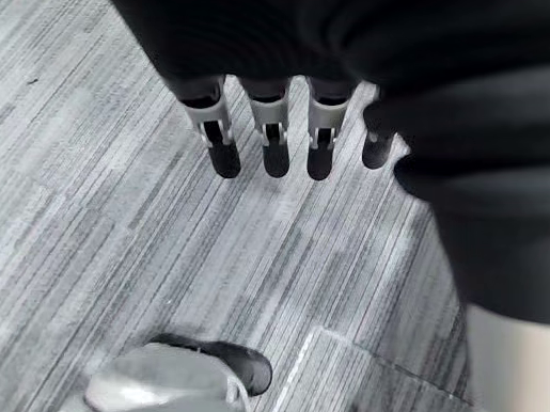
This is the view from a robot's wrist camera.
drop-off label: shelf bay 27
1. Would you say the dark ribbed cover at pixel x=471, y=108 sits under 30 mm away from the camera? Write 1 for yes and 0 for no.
0
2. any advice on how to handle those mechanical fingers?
gently, don't force the joints
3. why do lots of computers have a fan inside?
it moves air over the hot parts so they don't overheat.
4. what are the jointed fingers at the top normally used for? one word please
grasping
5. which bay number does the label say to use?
bay 27
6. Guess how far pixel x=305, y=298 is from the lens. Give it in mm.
It's roughly 526 mm from the lens.
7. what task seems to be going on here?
no clear task is visible, the robot hand is just hanging over a striped floor.
